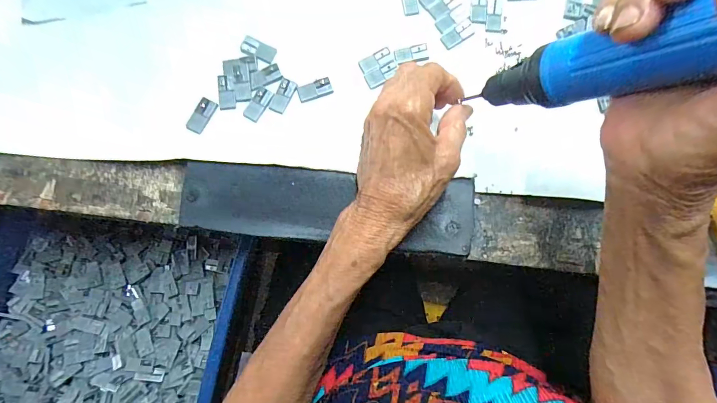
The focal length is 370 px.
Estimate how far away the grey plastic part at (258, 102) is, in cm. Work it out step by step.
Opposite edges: (267, 89), (249, 119)
True size ≈ 2.8 cm
Size in pixels = √((267 - 249)² + (119 - 89)²) = 35 px
Distance = focal length × true size / size in pixels = 370 × 2.8 / 35 = 29.6 cm
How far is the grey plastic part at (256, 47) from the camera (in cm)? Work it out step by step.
Opposite edges: (241, 42), (274, 57)
True size ≈ 2.9 cm
Size in pixels = √((274 - 241)² + (57 - 42)²) = 36 px
Distance = focal length × true size / size in pixels = 370 × 2.9 / 36 = 29.8 cm
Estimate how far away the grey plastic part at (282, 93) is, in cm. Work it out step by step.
Opposite edges: (290, 80), (275, 112)
True size ≈ 2.8 cm
Size in pixels = √((290 - 275)² + (112 - 80)²) = 35 px
Distance = focal length × true size / size in pixels = 370 × 2.8 / 35 = 29.6 cm
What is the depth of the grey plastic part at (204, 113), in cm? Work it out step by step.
Opposite edges: (211, 100), (191, 131)
True size ≈ 2.9 cm
Size in pixels = √((211 - 191)² + (131 - 100)²) = 37 px
Distance = focal length × true size / size in pixels = 370 × 2.9 / 37 = 29.0 cm
